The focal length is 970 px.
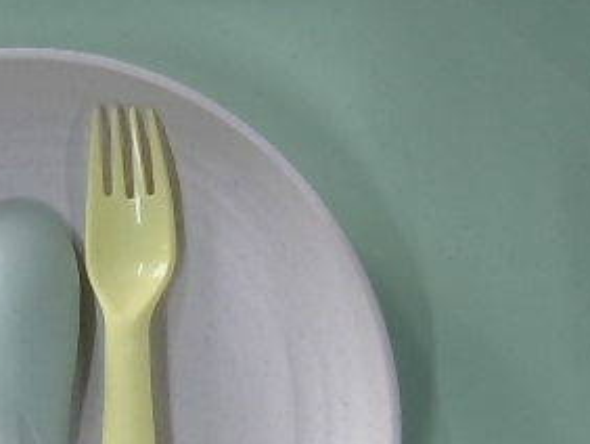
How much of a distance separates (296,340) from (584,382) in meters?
0.080

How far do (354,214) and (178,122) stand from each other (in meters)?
0.056

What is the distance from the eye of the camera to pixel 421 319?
0.895 ft

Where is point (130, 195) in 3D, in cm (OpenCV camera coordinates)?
(-4.5, -0.7, 26.4)

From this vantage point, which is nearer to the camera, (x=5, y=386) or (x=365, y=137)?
(x=5, y=386)

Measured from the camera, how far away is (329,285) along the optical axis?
25.3 cm

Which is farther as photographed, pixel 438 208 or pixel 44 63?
pixel 438 208

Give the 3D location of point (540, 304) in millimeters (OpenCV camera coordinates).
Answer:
(67, 23, 273)

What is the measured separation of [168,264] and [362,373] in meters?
0.060

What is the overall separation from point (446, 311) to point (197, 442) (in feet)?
0.257

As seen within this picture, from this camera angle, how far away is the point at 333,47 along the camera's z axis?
0.918ft

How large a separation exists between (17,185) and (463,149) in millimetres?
124

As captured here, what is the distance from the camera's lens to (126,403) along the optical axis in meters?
0.259

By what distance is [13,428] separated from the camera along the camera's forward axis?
0.829 feet

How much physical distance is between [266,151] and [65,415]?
0.296 ft

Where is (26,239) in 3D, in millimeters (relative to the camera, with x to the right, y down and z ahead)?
(-73, 5, 260)

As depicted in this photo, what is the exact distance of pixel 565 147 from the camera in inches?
10.88

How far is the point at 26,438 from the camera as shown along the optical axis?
0.833ft

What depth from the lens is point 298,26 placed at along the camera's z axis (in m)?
0.280

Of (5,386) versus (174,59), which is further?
(174,59)

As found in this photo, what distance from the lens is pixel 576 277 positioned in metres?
0.273
